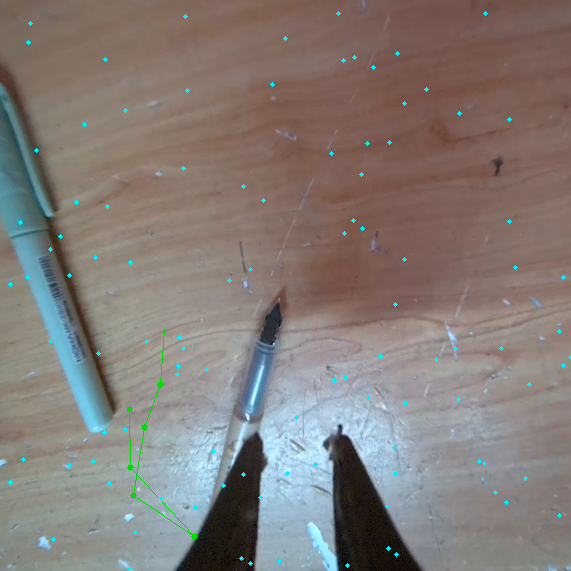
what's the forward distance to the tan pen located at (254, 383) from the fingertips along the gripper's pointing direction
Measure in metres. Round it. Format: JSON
{"value_m": 0.03}

